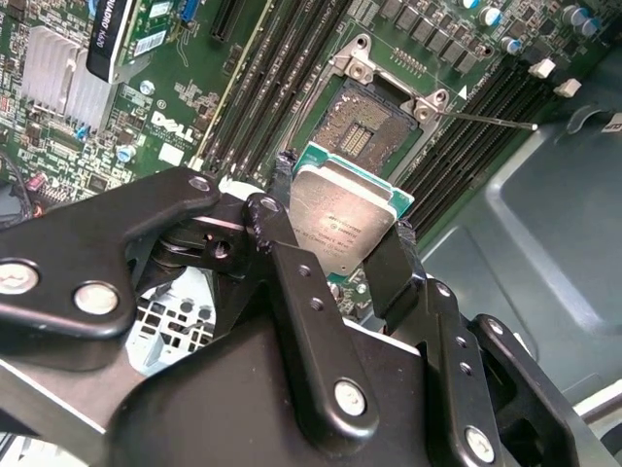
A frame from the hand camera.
| the cpu @ (340, 209) camera distance (centimetres) | 14 |
| the spot at (38, 288) compared to the spot at (419, 362), nearer | spot at (38, 288) |
| farther one between the spot at (570, 102) and the spot at (318, 333) | spot at (570, 102) |
| distance from the spot at (51, 26) to the cpu @ (340, 209) (centimetres) | 19 |
| real distance the spot at (38, 288) to the spot at (318, 333) (centimetres) | 5 |
